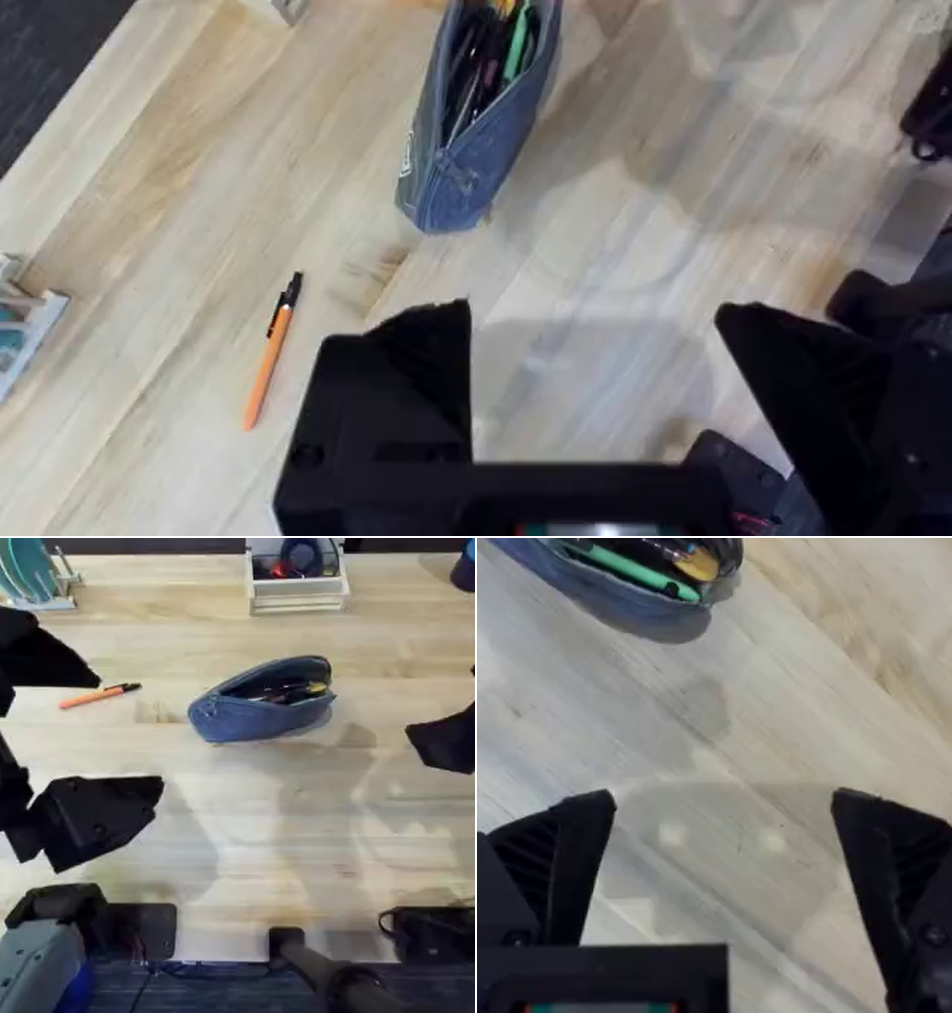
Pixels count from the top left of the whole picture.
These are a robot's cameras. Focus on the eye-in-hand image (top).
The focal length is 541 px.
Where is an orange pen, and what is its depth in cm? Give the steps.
Location: (270, 351)
Opposite edges: (246, 428), (297, 272)
Apparent size = √((297 − 246)² + (428 − 272)²) = 164 px
Real size ≈ 14.4 cm
Depth = focal length × real size ÷ apparent size = 541 × 14.4 ÷ 164 = 47.5 cm
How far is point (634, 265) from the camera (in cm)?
46.3
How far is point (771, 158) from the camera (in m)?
0.463
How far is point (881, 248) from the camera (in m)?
0.441
